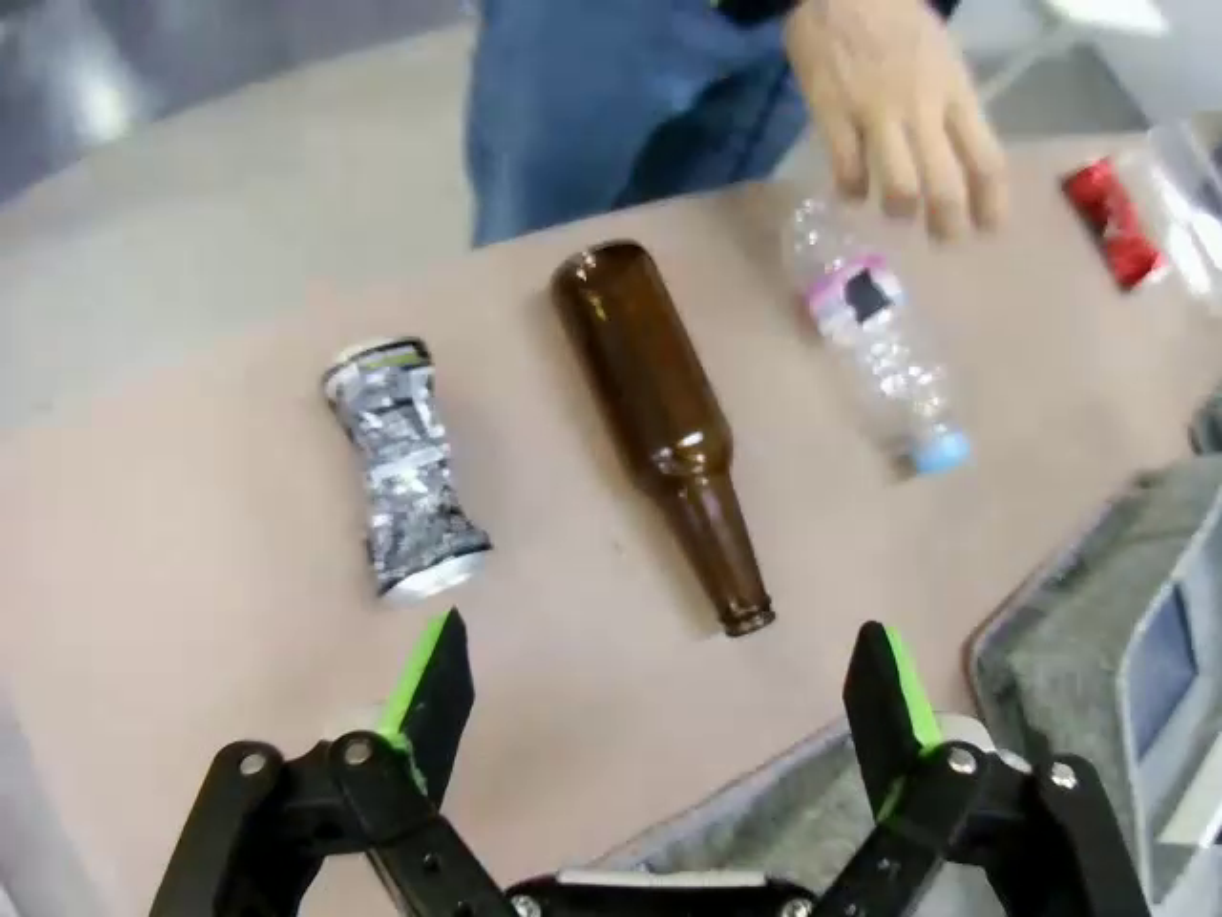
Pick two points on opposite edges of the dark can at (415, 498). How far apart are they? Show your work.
Actual span ≈ 11.0 cm
Opposite edges: (371, 344), (441, 590)
Span in pixels = √((441 − 371)² + (590 − 344)²) = 256 px
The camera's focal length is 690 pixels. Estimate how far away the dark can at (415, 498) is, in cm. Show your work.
Depth = focal length × actual span / span in pixels = 690 × 11.0 / 256 = 29.6 cm
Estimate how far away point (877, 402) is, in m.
0.399
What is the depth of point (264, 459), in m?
0.308
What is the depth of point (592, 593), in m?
0.331
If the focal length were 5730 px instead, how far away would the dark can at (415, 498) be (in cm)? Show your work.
Depth = focal length × actual span / span in pixels = 5730 × 11.0 / 256 = 246.2 cm
